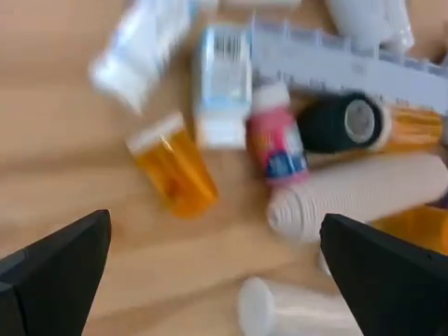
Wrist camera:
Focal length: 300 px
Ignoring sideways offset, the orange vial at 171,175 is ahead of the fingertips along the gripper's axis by 10.5 centimetres.
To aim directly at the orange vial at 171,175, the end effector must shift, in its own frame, down.
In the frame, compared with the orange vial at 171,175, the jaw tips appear lower.
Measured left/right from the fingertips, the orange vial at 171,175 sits 2.3 centimetres to the left.
